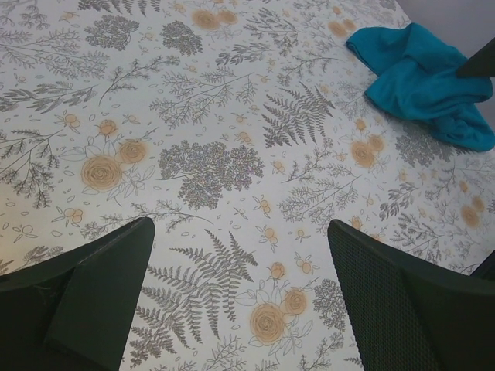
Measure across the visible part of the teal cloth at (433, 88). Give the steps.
Physical span ≈ 29.8 cm
Opposite edges: (352, 35), (487, 124)
Span in the image = √((487 − 352)² + (124 − 35)²) = 162 px
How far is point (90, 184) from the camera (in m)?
0.310
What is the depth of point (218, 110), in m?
0.400
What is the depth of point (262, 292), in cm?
33.2
